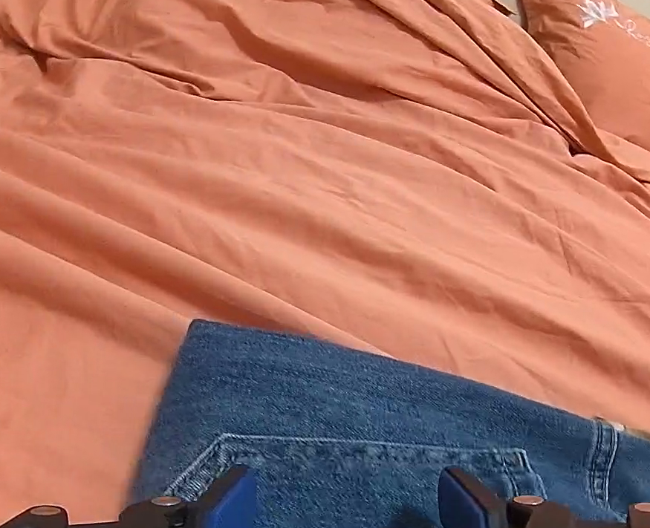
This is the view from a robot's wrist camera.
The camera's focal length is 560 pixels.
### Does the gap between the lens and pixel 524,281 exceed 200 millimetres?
Yes.

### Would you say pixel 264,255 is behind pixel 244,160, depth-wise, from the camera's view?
No.

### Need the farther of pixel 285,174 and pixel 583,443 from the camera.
Pixel 285,174.

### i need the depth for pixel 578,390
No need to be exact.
292 millimetres.

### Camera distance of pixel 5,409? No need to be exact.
200 millimetres.

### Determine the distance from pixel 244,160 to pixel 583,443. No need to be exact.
338 millimetres.

